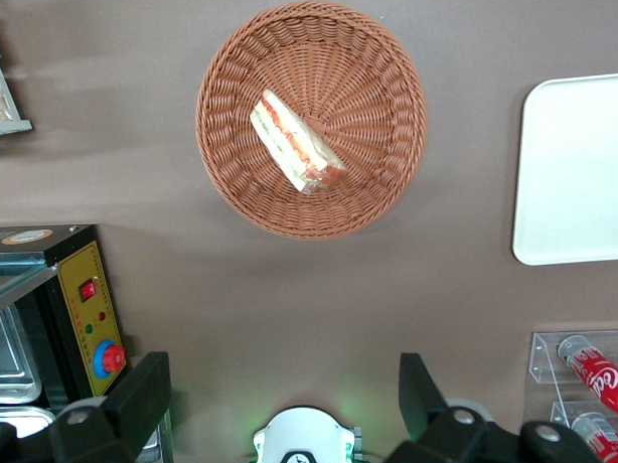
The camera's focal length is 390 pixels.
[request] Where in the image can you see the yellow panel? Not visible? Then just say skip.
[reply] [91, 313]
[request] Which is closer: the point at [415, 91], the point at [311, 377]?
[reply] The point at [415, 91].
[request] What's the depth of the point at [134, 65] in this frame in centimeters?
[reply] About 53.6 cm.
